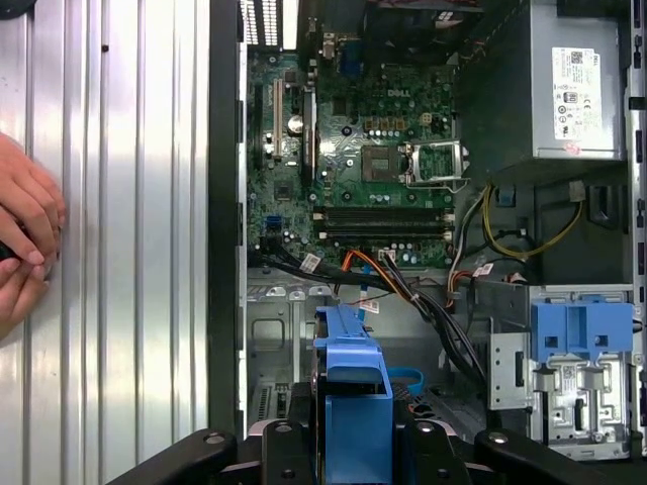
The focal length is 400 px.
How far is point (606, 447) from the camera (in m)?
0.326
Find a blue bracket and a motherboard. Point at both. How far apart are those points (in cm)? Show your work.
Blue bracket: pixel (358, 416), depth: about 12.3 cm
Motherboard: pixel (351, 149), depth: about 46.0 cm
Offset across the image: about 16.7 cm
Depth offset = 46.0 - 12.3 = 33.7 cm
Total distance = sqrt(offset across the image^2 + depth offset^2) = sqrt(16.7^2 + 33.7^2) = 37.6 cm
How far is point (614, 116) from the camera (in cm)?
33.4
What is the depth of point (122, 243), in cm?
45.2
